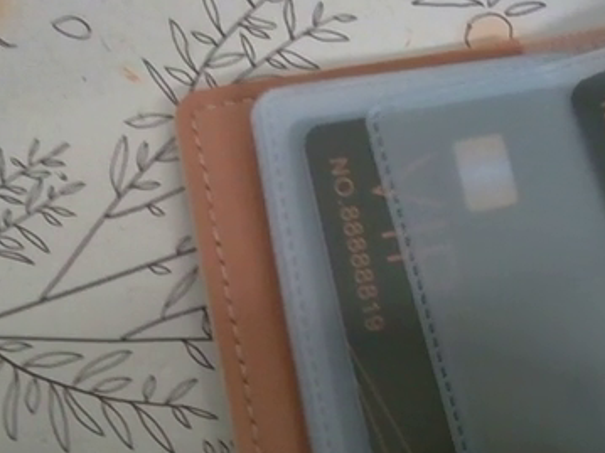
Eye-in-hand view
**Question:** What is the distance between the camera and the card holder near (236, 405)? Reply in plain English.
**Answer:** It's about 0.102 m away.

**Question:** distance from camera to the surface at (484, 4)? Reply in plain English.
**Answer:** Estimated at 0.117 m.

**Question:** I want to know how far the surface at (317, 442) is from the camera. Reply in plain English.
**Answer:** Approximately 0.098 m.

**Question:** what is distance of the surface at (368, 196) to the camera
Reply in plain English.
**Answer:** Depth: 0.103 m.

